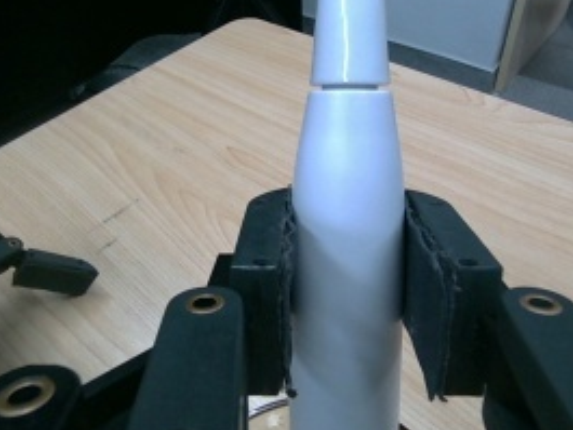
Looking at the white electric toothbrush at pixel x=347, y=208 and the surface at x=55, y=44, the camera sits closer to the white electric toothbrush at pixel x=347, y=208.
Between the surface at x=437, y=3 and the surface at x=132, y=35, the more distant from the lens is the surface at x=132, y=35.
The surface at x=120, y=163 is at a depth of 37cm.
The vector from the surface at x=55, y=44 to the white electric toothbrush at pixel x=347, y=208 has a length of 148cm.
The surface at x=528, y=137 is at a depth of 35cm.
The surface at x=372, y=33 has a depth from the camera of 9cm.
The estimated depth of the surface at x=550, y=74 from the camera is 141cm.
